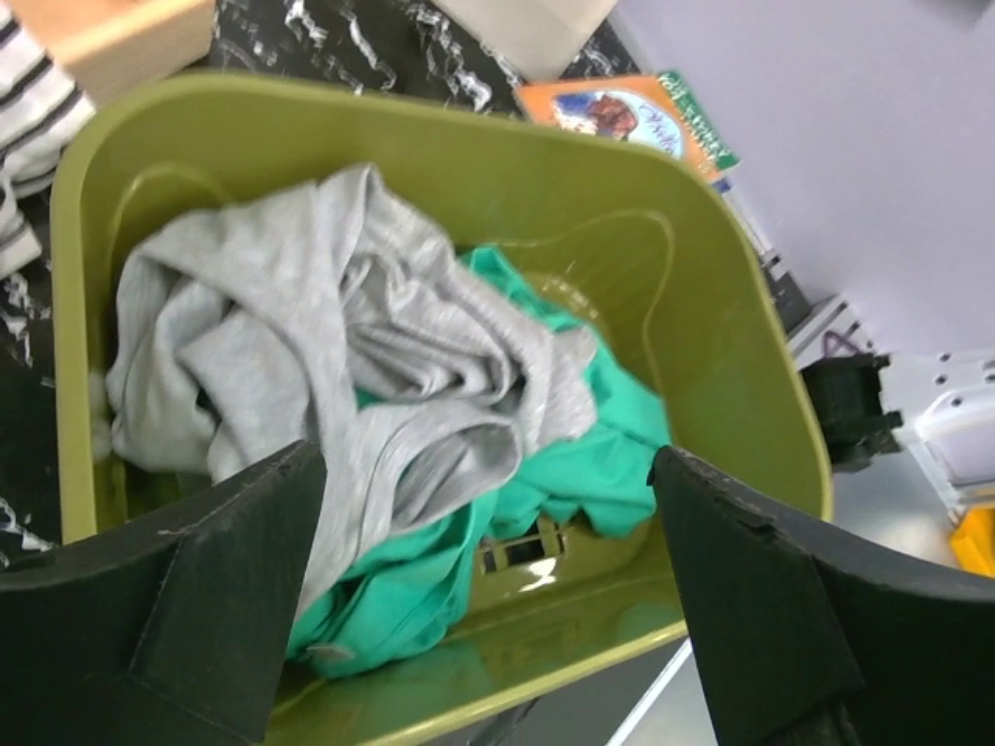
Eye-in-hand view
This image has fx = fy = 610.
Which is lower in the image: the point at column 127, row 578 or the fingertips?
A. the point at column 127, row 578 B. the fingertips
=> A
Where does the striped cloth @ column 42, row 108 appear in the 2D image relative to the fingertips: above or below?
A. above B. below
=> A
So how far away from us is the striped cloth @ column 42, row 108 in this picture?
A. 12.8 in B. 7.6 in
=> A
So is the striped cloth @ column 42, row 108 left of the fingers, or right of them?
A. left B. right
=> A
